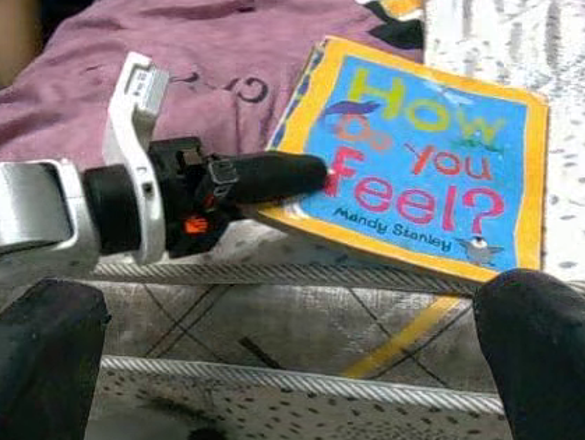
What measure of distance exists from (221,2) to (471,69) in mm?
289

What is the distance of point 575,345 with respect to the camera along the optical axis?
73 millimetres

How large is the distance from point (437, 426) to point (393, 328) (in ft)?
0.25

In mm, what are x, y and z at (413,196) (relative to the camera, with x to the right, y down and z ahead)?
(70, -13, 337)

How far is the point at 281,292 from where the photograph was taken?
0.34 meters

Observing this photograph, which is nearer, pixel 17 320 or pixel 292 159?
pixel 17 320

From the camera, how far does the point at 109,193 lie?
0.875 ft

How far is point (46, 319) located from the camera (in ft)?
0.25

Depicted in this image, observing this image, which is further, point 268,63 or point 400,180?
point 268,63

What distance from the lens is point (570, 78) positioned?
1.401 feet

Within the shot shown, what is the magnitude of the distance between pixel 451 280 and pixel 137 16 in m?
0.53

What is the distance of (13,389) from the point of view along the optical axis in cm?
6.2

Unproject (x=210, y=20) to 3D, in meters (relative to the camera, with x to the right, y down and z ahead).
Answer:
(-0.089, -0.213, 0.621)

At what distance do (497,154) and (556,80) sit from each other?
107 mm

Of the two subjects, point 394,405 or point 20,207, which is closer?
point 20,207

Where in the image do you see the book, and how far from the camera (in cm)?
(426, 161), 36.0 cm

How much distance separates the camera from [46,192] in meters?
0.25

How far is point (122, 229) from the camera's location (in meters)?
0.27
